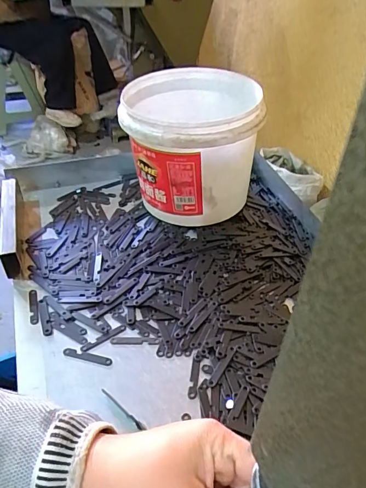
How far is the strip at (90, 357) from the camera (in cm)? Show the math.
Edges: (63, 350), (112, 363)
Physical size ≈ 5.2 cm
Size in the image = sqrt((112 - 63)^2 + (363 - 350)^2) = 51 px
Focal length ≈ 400 px
Distance = focal length * physical size / size in the image = 400 * 5.2 / 51 = 40.8 cm
